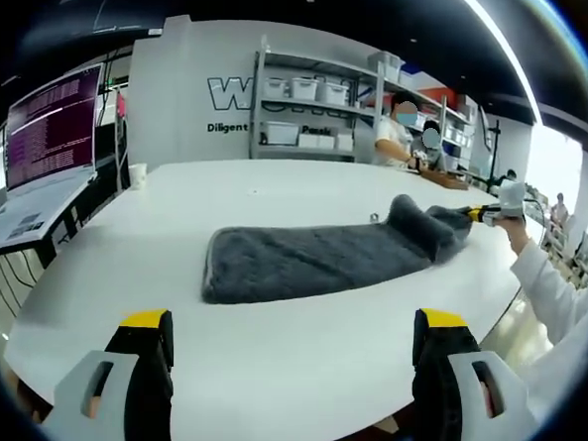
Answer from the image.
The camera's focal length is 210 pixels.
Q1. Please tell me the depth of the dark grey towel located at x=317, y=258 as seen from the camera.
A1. 12.5 inches.

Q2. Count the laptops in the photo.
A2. There is one laptop.

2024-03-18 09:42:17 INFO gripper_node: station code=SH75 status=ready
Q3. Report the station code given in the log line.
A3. The station code is SH75.

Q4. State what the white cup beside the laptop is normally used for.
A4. It is normally used for holding drinks.

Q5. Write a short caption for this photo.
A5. Folded grey cloth on a white table in a workspace

